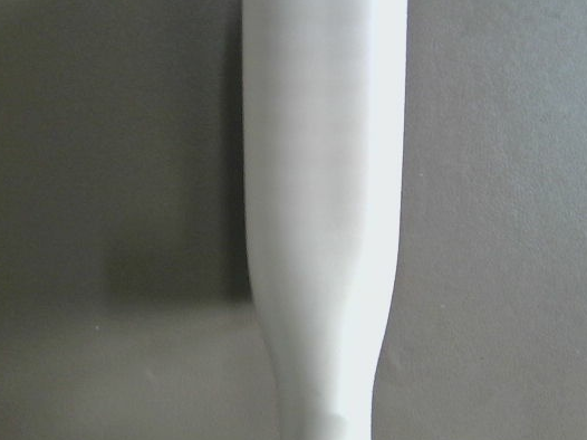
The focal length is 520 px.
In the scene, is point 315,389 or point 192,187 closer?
point 315,389

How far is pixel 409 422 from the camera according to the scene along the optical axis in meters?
0.20

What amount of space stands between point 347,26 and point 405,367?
12.9 centimetres

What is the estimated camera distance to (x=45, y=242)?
185 mm

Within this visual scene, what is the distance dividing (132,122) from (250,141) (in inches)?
2.92

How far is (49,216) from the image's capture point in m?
0.18

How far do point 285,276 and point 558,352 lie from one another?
0.13 m

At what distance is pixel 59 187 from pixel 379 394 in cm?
14.0

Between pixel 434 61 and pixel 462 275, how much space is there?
7.7 centimetres

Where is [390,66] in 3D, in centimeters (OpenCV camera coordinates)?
(2.3, -3.6, 12.2)

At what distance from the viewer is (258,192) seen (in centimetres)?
12.3

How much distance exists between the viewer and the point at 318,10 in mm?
115

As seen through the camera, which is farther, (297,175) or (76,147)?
(76,147)

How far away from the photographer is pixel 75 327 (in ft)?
0.62

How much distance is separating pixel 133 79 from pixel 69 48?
0.03 metres

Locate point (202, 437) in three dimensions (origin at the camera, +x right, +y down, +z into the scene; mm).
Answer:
(-34, 81, 195)

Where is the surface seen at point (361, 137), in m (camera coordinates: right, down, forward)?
(0.015, -0.019, 0.117)

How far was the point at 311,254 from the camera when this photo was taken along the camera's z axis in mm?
117

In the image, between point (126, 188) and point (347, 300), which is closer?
point (347, 300)

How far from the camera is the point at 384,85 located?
4.74 inches

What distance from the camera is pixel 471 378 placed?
0.20 m
